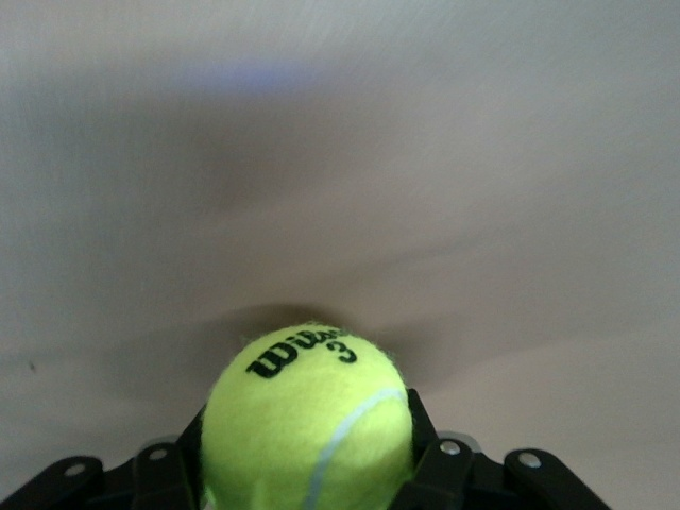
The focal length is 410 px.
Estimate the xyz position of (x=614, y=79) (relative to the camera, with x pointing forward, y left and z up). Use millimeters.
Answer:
(131, -87, 57)

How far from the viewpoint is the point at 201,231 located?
0.141m

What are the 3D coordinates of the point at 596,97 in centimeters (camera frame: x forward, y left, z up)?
(13.3, -8.3, 5.2)

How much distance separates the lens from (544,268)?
0.162 meters

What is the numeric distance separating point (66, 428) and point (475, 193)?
0.195 meters

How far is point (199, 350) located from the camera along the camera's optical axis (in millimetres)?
164

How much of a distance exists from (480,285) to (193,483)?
0.120 metres

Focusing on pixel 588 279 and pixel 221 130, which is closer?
pixel 221 130

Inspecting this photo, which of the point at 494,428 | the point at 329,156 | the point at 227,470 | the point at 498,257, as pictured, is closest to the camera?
the point at 227,470

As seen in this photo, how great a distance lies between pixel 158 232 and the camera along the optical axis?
0.140 m

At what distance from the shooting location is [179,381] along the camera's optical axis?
17.1 centimetres

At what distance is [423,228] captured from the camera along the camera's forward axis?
0.489 feet

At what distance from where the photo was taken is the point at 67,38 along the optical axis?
0.112 meters

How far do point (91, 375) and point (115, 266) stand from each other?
0.054 metres

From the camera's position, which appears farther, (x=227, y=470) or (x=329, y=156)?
(x=329, y=156)

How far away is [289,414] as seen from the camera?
112 mm

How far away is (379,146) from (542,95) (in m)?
0.055

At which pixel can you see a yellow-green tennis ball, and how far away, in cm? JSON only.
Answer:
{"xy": [307, 420], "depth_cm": 11.1}
